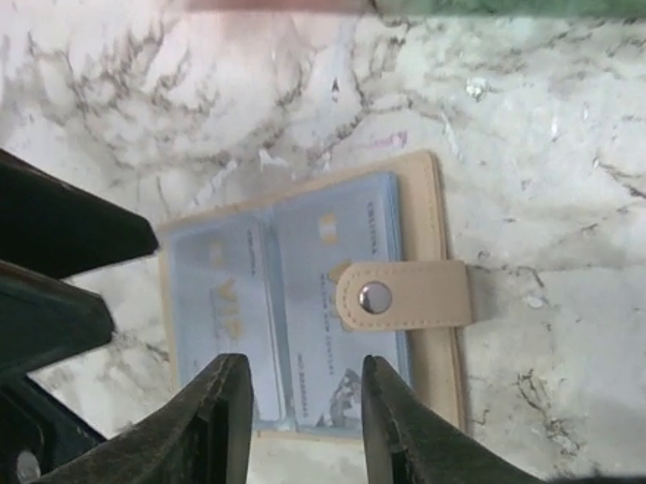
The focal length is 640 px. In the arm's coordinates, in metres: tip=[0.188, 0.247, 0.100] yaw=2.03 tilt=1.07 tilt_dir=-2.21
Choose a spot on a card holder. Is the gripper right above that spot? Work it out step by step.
Card holder: pixel (407, 295)
Spot straight below the gripper: (479, 346)
Gap right in the picture ≈ -0.008 m
Gap up in the picture ≈ 0.017 m
Picture right, in the arm's axes = (cos(yaw), sin(yaw)) = (cos(2.03), sin(2.03)) = (-0.443, 0.896)
Picture up, in the arm's axes = (-sin(yaw), cos(yaw)) = (-0.896, -0.443)
Move = gap right × picture right + gap up × picture up = -0.008 × (-0.443, 0.896) + 0.017 × (-0.896, -0.443) = (-0.012, -0.015) m
Target = tip + move = (0.188, 0.247) + (-0.012, -0.015) = (0.176, 0.232) m
Distance to move = √((-0.012)² + (-0.015)²) = 0.019 m
Lined up (within 0.02 m)? 0.019 < 0.02, so yes
